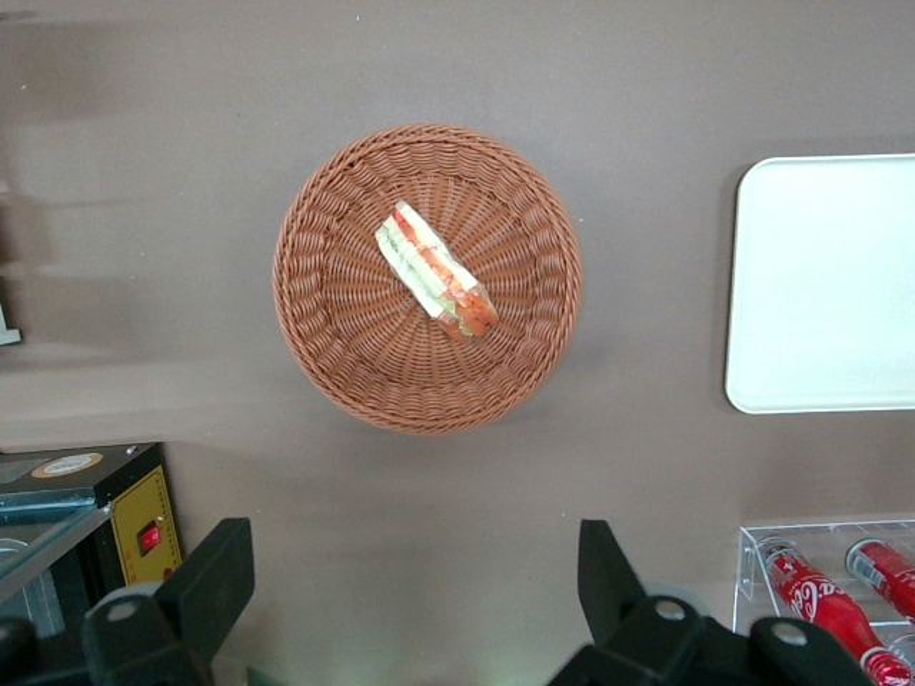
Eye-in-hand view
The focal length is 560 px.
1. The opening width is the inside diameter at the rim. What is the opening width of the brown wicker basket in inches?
10.7in
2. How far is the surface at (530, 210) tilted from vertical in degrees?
33°
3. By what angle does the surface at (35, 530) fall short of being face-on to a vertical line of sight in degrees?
89°
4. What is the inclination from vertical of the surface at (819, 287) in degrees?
90°
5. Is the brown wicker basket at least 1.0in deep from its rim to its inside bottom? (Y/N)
Y
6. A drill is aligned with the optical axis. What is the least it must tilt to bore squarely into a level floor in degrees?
11°
